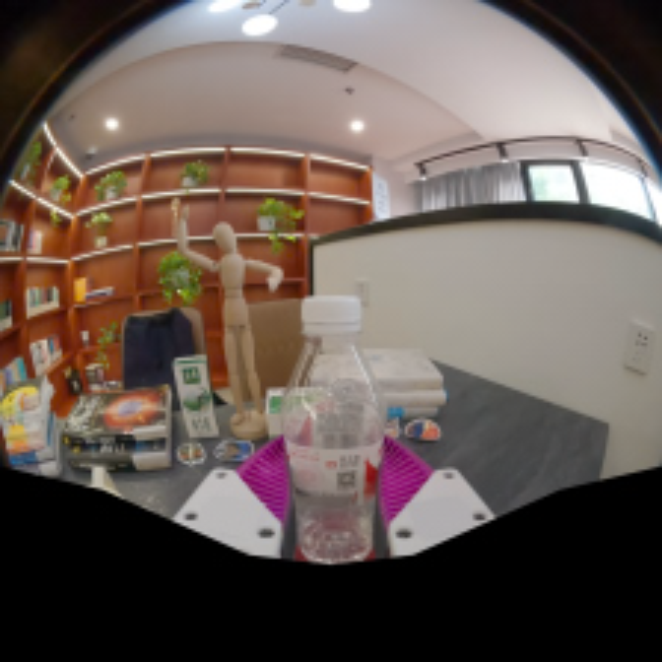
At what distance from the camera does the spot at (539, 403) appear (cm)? 39.7
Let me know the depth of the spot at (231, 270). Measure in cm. 32.8
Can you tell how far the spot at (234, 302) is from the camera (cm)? 34.5
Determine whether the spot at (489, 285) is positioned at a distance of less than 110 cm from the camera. Yes.
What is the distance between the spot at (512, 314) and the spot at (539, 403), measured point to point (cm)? 21.1
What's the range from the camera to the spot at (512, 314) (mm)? 479
